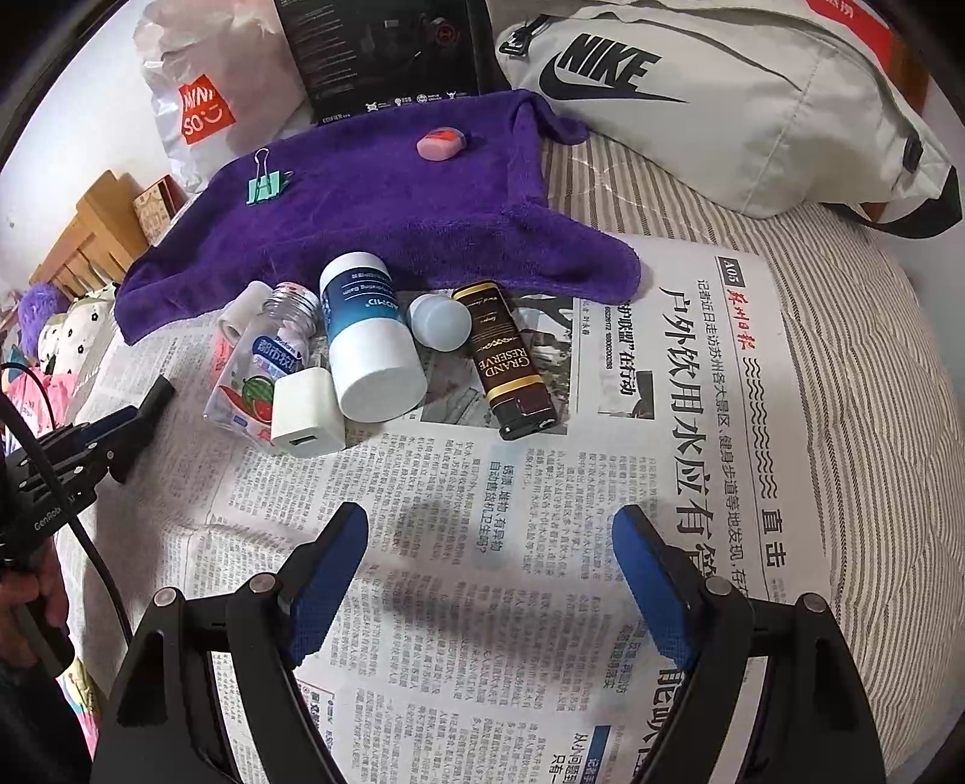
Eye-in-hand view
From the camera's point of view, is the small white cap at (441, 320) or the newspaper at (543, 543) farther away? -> small white cap
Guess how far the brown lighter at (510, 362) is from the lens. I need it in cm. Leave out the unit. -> 14.8
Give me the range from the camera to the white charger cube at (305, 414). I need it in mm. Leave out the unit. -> 131
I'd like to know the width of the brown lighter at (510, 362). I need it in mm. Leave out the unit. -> 22
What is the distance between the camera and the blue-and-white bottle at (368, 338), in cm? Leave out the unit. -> 13.2
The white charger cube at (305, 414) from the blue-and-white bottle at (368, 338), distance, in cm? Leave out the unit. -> 3.8
